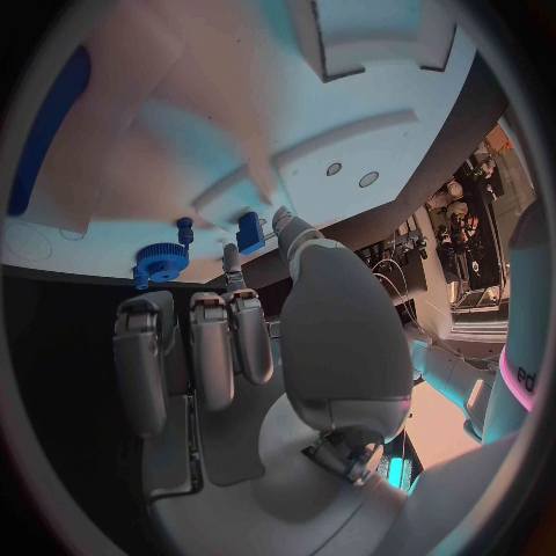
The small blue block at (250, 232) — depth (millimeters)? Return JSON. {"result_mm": 124}
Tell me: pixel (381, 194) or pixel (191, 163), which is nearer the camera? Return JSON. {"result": "pixel (191, 163)"}
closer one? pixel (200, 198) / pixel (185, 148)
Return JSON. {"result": "pixel (185, 148)"}
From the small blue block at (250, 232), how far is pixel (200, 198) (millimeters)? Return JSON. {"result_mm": 45}
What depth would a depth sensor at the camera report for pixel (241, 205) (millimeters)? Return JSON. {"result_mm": 117}
